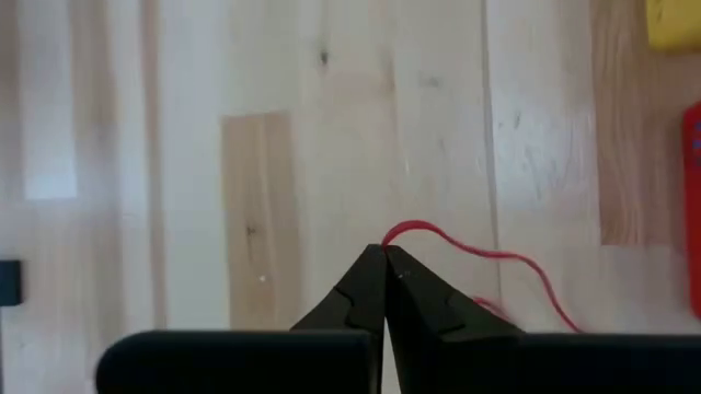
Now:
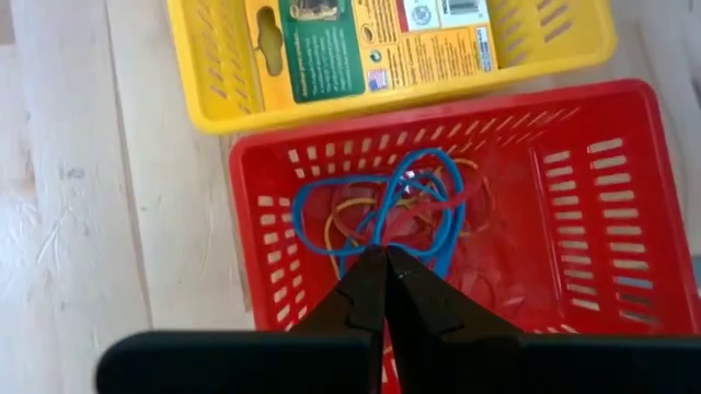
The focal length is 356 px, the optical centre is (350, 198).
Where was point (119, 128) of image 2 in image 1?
[482, 40]
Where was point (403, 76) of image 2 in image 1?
out of view
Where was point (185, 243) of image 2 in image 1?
[542, 166]
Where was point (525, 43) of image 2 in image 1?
out of view
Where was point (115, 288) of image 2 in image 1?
[464, 204]
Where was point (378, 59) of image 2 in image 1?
out of view
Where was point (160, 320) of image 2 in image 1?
[507, 242]
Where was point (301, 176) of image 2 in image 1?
out of view
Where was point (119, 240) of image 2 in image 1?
[473, 156]
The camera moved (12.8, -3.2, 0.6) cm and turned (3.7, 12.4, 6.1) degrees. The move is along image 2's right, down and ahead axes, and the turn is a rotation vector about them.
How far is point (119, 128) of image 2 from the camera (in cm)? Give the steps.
In image 1: (482, 40)
Lens distortion: small
Corrected for the turn = (482, 40) rotated by (-3.7, -12.4, -6.1) degrees = (383, 65)
Disparity in x = 383 - 119 = 264 px
Pixels from centre = 383 - 350 = 33 px
Depth = (focal length · move right - pixels from centre · move ahead) / disparity = (356 · 12.8 - 33 · 0.6) / 264 = (4556.8 - 19.8) / 264 = 4537 / 264 = 17.2 cm
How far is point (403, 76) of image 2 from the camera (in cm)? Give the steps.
In image 1: out of view, so can't triangulate
Depth by eye ≈ 16.5 cm
